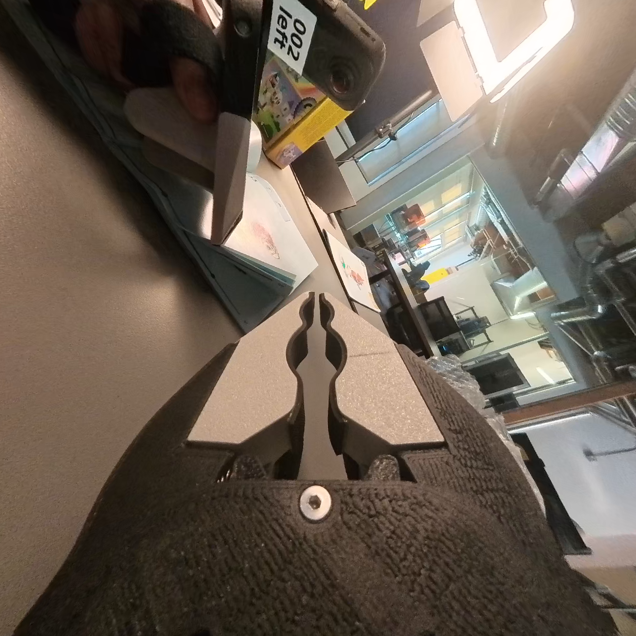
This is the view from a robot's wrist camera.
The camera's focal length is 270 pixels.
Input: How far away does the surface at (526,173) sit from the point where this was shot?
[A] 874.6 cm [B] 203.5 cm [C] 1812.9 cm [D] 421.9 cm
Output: D
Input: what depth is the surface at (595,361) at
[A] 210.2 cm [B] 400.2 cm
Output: B
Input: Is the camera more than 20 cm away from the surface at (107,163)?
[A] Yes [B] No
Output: B
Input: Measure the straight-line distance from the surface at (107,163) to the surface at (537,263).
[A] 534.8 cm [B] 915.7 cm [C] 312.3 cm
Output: A
